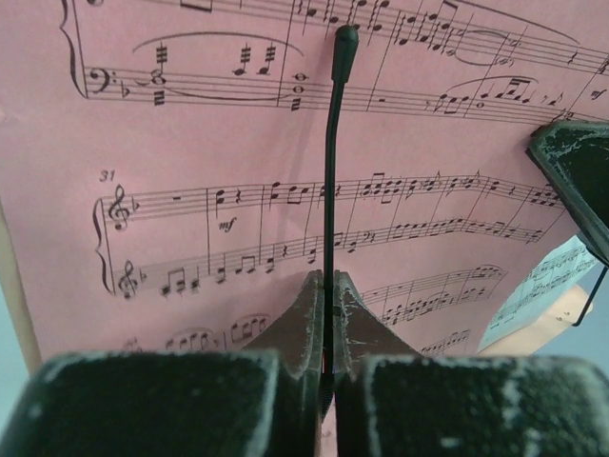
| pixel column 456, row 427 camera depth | 3.0 cm. |
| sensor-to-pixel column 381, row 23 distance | 10.9 cm. |
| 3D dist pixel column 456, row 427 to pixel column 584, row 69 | 15.8 cm. |
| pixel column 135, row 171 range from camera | 11.0 cm. |
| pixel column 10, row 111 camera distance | 9.2 cm. |
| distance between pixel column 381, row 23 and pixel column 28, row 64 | 8.3 cm. |
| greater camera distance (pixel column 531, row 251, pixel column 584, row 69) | Pixel column 531, row 251. |
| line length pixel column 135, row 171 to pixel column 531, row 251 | 18.4 cm. |
